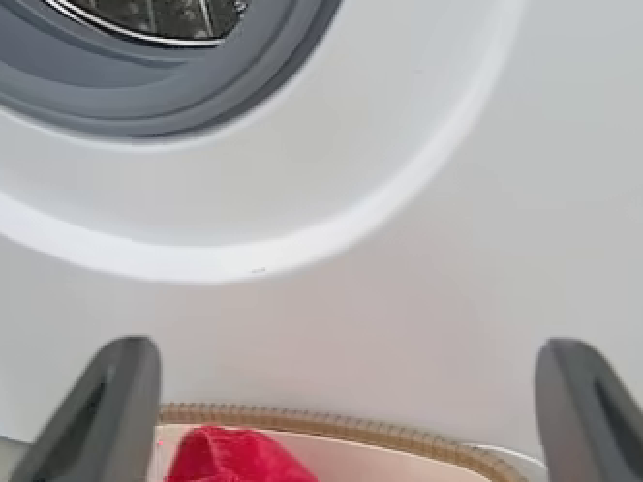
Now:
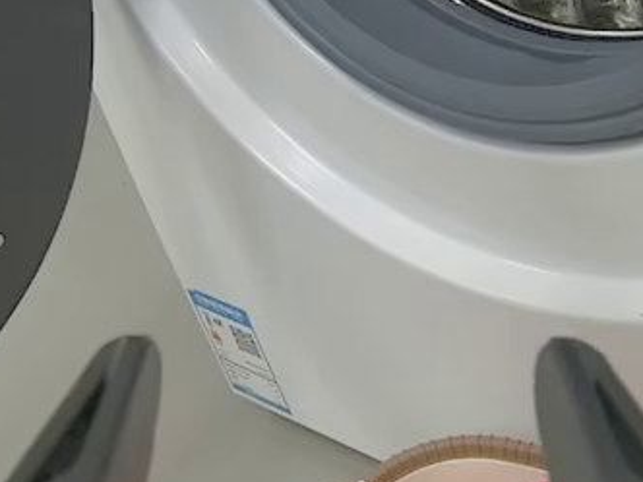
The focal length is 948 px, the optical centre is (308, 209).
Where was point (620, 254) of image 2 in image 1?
[228, 225]
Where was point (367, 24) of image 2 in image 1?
out of view
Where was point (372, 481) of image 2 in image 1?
hidden
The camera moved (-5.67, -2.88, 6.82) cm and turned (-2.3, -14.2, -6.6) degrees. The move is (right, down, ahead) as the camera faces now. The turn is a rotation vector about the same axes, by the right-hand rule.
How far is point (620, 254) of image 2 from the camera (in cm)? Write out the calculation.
Match in image 1: (228, 225)
Lens distortion: small
With the camera's turn undone = (228, 225) rotated by (2.3, 14.2, 6.6) degrees = (465, 191)
Parallax in x = 465 - 620 = -155 px
Pixels from centre = 465 - 308 = 157 px
Depth = (focal length × move right - pixels from centre × move ahead) / parallax = (948 × (-5.67) - 157 × 6.82) / (-155) = (-5375.16 - 1070.74) / (-155) = -6445.9 / (-155) = 41.6 cm
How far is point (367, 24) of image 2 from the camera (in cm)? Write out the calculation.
Match in image 1: out of view, so can't triangulate
Depth by eye ≈ 45.3 cm
